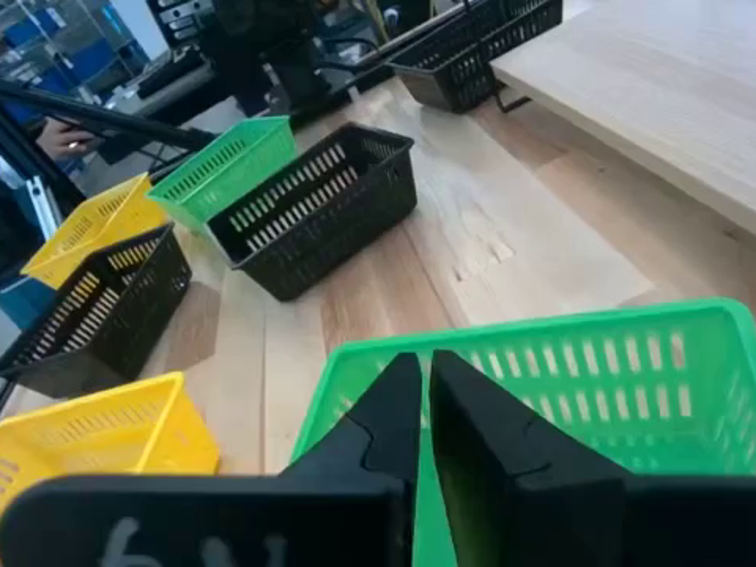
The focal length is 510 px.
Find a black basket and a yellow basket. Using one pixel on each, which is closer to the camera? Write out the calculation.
Black basket: at (336, 197), depth ≈ 35.2 cm
Yellow basket: at (126, 430), depth ≈ 29.3 cm
Comparison: 29.3 < 35.2
Closer to the camera: yellow basket
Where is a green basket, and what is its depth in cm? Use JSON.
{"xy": [648, 378], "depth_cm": 17.6}
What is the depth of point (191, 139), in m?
0.70
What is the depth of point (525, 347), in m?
0.19
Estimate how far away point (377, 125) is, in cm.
54.9
